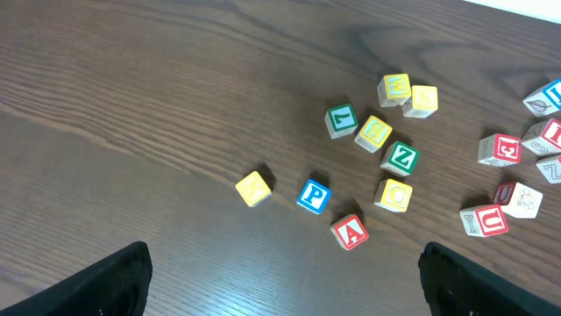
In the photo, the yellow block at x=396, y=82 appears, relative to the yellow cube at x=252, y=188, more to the right.
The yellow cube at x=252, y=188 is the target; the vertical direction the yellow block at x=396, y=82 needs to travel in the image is down.
